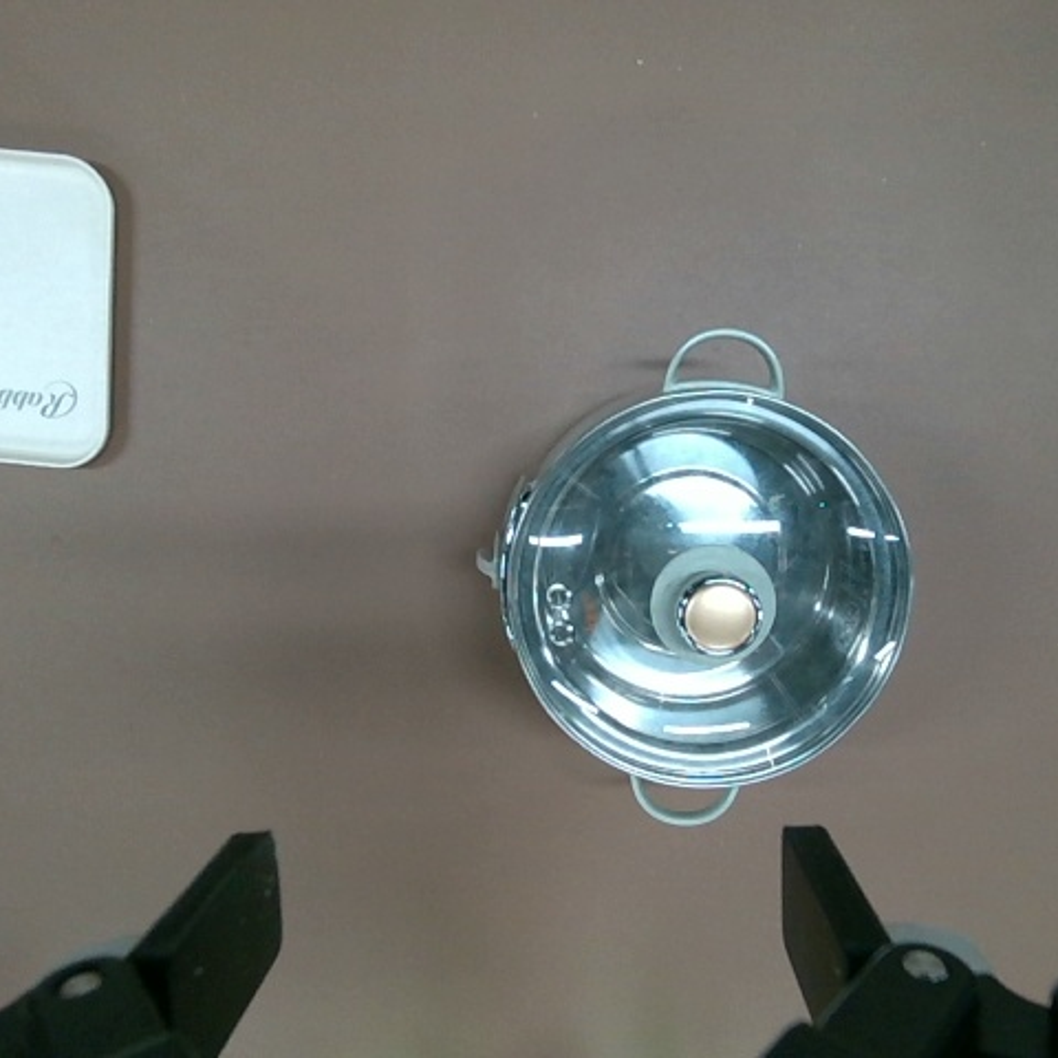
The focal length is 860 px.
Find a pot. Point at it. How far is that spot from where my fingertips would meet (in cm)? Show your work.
Where the fingertips would meet: pixel (531, 842), depth ≈ 16.4 cm
Pot: pixel (697, 567), depth ≈ 47.9 cm
Ahead = object depth − fingertip depth = 47.9 − 16.4 = 31.5 cm
Right of the fingertips ≈ 7.2 cm
Down from the fingertips ≈ -4.0 cm
Straight-line distance = √(ahead² + right² + down²) = √(31.5² + 7.2² + (-4.0)²) = 32.6 cm
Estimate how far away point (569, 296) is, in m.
0.601
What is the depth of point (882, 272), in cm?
59.5
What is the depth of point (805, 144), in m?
0.585
